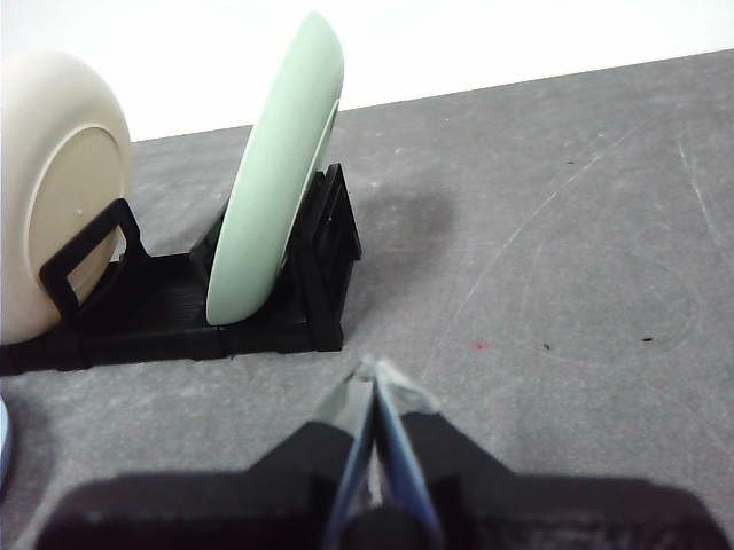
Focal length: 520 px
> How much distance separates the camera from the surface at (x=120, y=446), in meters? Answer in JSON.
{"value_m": 0.292}
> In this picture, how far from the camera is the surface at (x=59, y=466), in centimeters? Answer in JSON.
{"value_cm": 28.7}
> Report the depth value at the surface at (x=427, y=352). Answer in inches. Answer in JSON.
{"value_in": 12.1}
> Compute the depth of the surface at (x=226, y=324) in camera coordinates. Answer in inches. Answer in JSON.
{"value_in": 12.9}
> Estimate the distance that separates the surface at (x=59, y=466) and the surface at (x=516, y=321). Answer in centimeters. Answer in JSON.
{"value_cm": 27.4}
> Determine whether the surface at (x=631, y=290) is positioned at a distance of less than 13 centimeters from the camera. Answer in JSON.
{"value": false}
